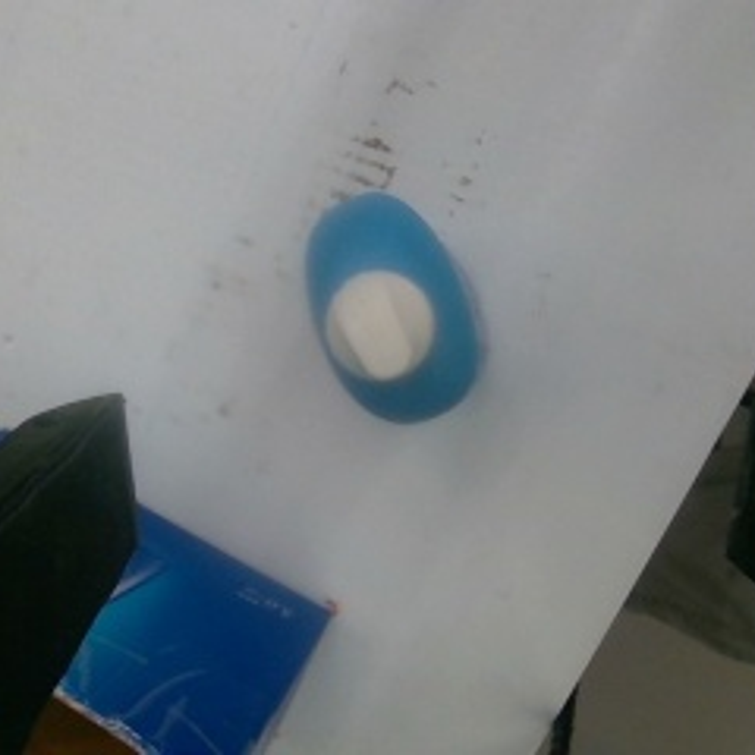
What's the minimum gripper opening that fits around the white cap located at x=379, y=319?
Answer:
3.1 centimeters
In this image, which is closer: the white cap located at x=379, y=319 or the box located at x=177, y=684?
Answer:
the white cap
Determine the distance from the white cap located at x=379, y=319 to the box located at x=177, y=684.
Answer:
19.8 centimeters
